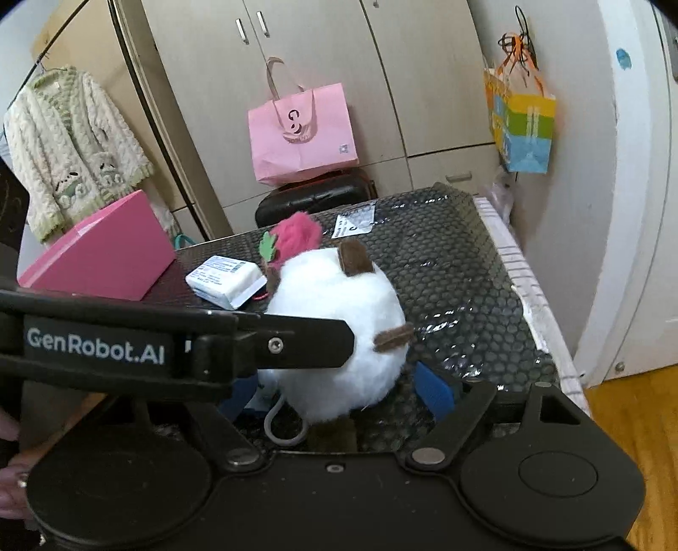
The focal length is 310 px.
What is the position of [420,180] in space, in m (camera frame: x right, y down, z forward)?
(0.294, -0.397, 1.014)

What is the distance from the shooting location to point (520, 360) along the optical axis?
14.2 cm

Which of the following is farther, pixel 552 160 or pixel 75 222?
pixel 75 222

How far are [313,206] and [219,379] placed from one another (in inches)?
33.19

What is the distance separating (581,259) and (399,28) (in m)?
0.832

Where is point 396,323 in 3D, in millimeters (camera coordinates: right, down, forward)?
(26, 12, 132)

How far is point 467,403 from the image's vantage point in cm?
8.0

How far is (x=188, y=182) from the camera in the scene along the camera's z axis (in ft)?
3.813

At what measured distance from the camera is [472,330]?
0.541 ft

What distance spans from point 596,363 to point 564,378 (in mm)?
748

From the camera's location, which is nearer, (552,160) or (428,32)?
(552,160)

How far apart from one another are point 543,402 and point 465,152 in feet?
3.545

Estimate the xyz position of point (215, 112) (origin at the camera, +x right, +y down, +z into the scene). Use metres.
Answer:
(-0.401, -0.615, 0.880)

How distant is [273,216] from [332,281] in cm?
81.9

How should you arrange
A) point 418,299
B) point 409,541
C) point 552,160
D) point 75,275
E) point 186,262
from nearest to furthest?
point 409,541 → point 418,299 → point 75,275 → point 186,262 → point 552,160

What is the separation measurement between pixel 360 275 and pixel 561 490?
10.9cm

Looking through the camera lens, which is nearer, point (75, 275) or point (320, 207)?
point (75, 275)

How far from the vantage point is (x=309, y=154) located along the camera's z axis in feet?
2.753

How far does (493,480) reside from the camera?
44 millimetres

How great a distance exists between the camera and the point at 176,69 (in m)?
0.774

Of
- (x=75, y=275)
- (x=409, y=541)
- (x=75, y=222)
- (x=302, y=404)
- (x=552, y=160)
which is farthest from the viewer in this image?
(x=75, y=222)

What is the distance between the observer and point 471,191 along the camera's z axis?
1.027 metres

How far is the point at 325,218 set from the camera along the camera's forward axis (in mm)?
328
